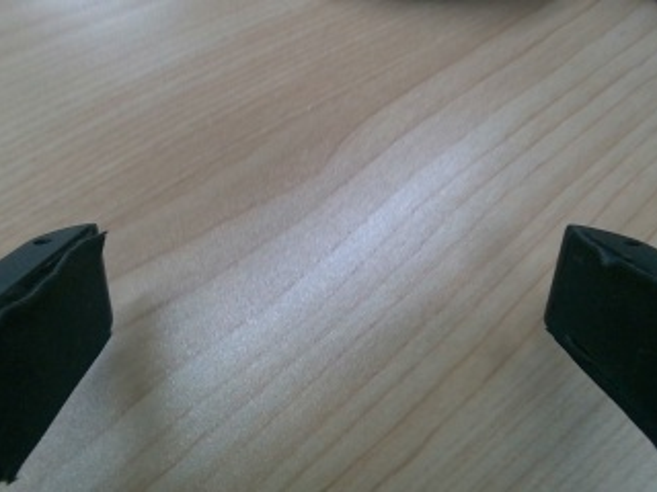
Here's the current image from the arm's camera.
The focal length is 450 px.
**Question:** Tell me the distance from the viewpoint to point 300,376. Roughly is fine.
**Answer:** It's 10 cm away.

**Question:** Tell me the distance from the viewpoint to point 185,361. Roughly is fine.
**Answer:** It's 10 cm away.

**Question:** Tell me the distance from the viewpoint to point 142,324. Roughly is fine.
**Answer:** It's 10 cm away.

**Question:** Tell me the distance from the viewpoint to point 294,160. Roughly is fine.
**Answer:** It's 13 cm away.

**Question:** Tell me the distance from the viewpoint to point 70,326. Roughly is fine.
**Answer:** It's 7 cm away.

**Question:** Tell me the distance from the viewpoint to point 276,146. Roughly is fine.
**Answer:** It's 13 cm away.

